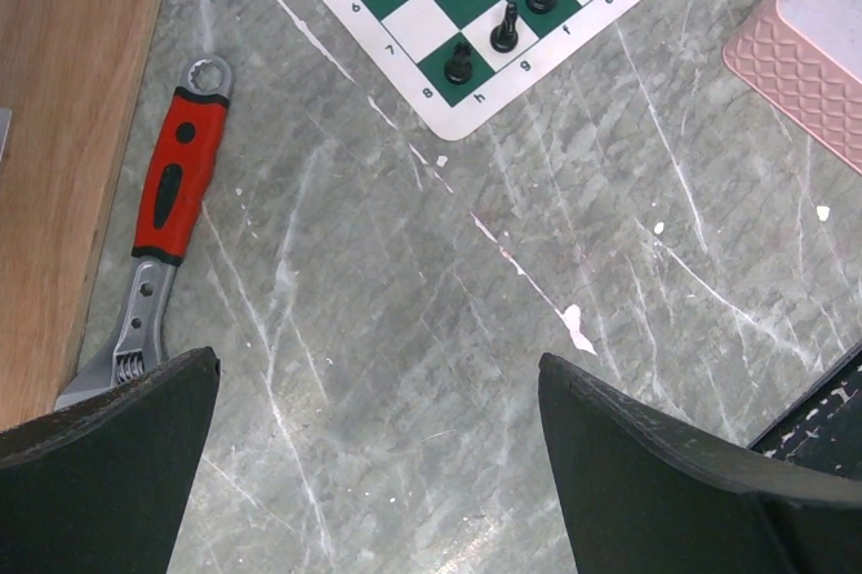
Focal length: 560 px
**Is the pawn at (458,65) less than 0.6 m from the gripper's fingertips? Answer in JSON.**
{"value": true}

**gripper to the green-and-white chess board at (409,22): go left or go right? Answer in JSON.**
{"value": "right"}

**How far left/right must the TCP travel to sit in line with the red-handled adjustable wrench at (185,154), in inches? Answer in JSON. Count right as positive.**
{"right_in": -4.9}

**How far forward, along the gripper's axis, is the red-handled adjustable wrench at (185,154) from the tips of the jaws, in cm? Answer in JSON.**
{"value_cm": 19.8}

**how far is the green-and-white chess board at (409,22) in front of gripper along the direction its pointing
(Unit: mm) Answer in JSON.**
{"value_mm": 286}

